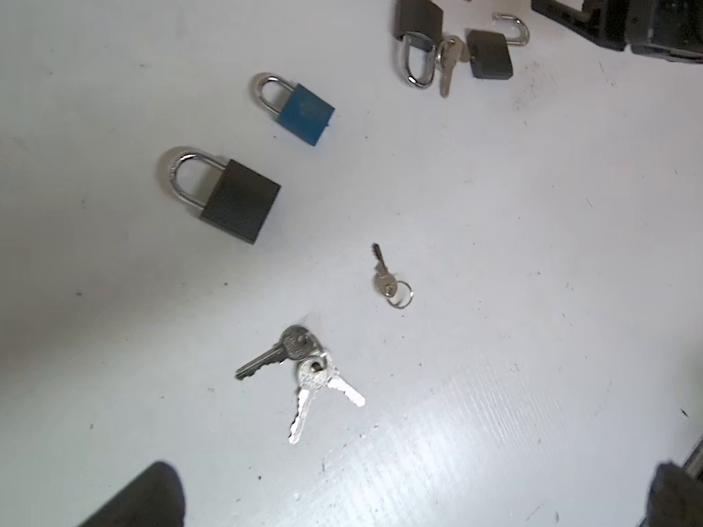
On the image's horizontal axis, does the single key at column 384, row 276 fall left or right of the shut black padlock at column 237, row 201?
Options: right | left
right
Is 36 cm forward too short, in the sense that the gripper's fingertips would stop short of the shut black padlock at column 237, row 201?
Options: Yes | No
No
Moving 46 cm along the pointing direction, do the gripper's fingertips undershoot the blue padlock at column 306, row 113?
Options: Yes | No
No
